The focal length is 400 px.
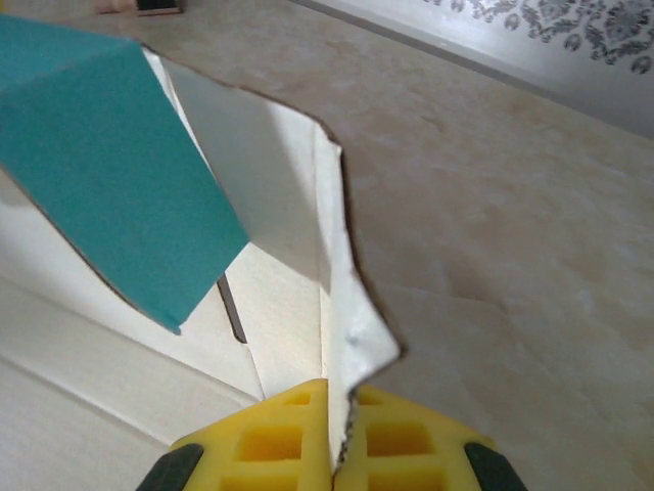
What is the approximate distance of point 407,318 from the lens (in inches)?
8.61

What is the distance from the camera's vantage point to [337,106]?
1.148 ft

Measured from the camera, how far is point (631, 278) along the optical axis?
9.67 inches

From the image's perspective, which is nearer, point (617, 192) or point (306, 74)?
point (617, 192)

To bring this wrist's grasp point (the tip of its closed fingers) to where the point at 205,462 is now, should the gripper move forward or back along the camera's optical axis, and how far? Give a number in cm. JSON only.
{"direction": "back", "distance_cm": 3.4}

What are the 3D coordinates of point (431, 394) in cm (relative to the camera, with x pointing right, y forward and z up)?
(5.0, 19.3, -7.0)

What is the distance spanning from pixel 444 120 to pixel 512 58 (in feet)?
0.437

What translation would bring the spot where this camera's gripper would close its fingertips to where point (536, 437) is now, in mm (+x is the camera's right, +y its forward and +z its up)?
(96, 89, -51)

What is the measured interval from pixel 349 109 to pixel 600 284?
0.230 m

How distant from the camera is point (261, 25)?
17.69 inches

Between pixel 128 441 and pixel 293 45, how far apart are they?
15.39 inches

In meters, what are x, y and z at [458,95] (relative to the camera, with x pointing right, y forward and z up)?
(0.123, 0.375, 0.144)

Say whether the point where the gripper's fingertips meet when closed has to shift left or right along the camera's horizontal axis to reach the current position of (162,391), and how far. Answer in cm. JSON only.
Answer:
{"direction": "left", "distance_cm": 7.6}

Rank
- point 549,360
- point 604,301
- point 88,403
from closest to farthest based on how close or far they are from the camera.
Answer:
point 88,403 → point 549,360 → point 604,301

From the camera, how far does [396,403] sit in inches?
3.07

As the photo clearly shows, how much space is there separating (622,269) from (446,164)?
0.135 meters

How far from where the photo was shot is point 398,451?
0.073m

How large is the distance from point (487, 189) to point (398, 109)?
4.47 inches

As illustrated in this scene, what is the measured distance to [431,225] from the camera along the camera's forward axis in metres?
0.265

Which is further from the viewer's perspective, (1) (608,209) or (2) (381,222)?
(1) (608,209)

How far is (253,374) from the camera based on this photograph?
16.8 centimetres

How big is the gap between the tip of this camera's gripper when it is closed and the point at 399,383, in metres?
0.112

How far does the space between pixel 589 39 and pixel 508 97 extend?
0.081 m

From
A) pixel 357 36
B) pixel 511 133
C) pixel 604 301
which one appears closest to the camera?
pixel 604 301

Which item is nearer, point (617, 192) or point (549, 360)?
point (549, 360)

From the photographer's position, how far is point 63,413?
6.97 inches

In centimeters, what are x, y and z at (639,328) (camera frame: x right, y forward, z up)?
(17.5, 22.3, -4.4)
